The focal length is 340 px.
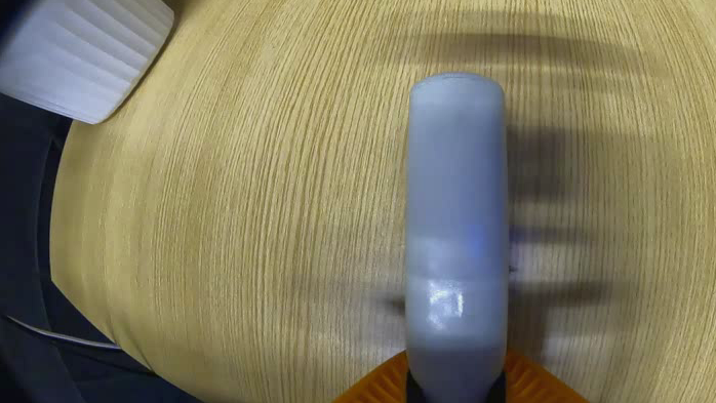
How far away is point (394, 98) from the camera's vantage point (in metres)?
0.17

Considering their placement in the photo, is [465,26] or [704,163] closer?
[704,163]

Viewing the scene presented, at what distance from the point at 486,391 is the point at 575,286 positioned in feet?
0.23

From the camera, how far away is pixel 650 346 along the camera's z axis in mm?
96

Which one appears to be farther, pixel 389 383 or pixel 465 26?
pixel 465 26

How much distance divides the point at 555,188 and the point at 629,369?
0.374 ft

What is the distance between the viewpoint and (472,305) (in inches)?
3.56

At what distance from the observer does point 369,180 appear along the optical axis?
0.16m

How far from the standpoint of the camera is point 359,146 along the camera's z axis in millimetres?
167

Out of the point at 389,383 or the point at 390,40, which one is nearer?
the point at 389,383

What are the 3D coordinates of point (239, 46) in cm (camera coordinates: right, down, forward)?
(-10.2, -13.4, 22.1)

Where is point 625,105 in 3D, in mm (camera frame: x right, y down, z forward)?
(131, -59, 118)

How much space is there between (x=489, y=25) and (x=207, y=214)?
21.6cm

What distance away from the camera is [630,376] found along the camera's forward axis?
9.7cm

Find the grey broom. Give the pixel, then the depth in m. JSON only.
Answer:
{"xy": [455, 242], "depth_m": 0.093}

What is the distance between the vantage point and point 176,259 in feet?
0.69

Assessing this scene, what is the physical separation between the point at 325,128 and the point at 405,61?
0.06m

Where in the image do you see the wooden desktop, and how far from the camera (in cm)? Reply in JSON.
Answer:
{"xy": [248, 189], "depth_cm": 19.0}

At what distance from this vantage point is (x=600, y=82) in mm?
125
